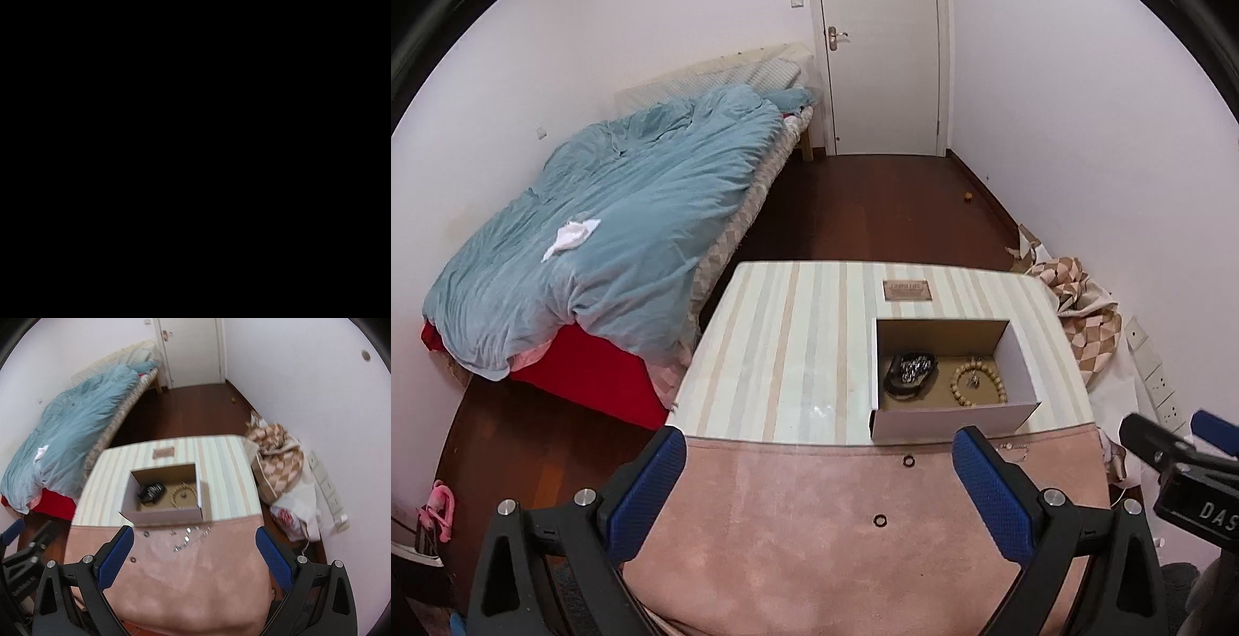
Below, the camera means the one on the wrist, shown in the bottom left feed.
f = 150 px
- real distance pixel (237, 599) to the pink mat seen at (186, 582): 11.5 cm.
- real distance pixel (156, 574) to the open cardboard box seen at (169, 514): 14.1 cm.
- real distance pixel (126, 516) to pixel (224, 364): 248.8 cm.
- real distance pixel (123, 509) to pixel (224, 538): 23.6 cm.
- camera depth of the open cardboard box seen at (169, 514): 30.6 cm.
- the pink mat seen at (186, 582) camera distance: 26.5 cm.
